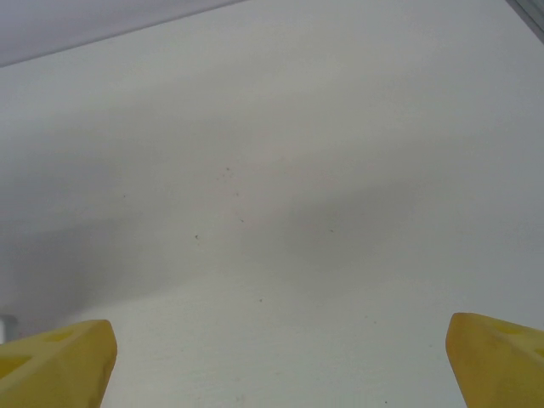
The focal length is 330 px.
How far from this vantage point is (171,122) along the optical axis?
0.367 m

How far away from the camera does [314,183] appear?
12.01 inches

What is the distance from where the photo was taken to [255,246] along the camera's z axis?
28.8 cm

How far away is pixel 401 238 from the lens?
0.270 metres

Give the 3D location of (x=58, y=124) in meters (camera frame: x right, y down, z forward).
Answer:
(-0.260, -0.095, 0.396)

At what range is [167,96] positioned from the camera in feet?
1.268

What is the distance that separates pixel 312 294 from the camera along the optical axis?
26.2cm

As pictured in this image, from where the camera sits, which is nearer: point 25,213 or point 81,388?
point 81,388

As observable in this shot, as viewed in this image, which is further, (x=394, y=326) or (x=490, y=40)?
(x=490, y=40)

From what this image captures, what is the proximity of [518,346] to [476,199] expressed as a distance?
23.7 centimetres

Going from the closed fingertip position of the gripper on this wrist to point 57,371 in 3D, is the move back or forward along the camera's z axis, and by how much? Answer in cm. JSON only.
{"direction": "back", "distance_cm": 2.2}

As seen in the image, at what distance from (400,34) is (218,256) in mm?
314

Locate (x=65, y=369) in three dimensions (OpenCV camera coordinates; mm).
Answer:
(-47, 38, 75)

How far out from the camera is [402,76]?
1.124 ft

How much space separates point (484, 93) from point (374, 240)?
188 millimetres

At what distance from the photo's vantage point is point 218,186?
12.62 inches

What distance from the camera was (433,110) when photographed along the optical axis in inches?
12.54

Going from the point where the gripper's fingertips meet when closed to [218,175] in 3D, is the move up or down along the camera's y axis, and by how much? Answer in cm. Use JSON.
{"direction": "up", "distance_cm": 6.3}

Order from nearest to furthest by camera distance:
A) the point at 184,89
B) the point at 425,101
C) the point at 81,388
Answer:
the point at 81,388 → the point at 425,101 → the point at 184,89

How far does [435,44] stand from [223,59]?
239 millimetres

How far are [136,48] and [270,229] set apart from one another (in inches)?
12.72

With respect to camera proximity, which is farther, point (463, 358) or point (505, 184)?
point (505, 184)

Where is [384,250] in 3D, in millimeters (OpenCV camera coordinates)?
(89, 38, 268)

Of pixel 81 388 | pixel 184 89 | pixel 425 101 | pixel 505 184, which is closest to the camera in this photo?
pixel 81 388

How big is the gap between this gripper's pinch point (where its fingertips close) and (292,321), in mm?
172

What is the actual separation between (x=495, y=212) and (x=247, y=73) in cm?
28.5

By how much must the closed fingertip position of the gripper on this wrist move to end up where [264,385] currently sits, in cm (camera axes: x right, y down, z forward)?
(-0.8, 9.6, 14.6)
